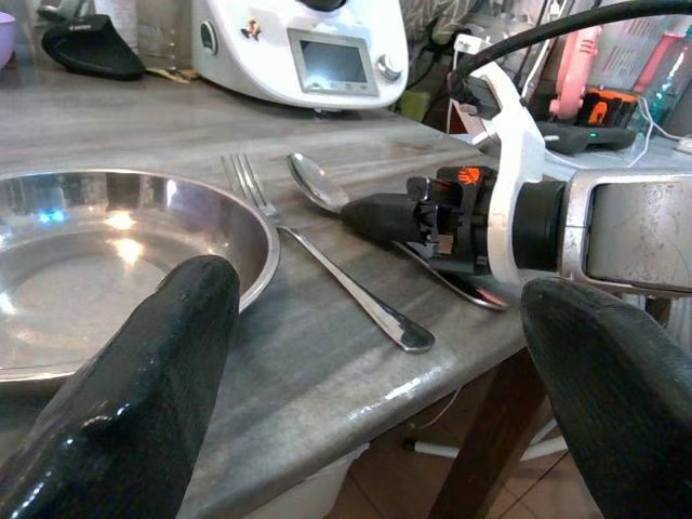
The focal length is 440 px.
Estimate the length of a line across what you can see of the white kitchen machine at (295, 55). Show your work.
Real size ≈ 28.5 cm
Endpoints: (193, 55), (407, 55)
Apparent size = 407 − 193 = 214 px
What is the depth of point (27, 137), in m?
0.327
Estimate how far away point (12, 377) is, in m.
0.118
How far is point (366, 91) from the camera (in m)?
0.553
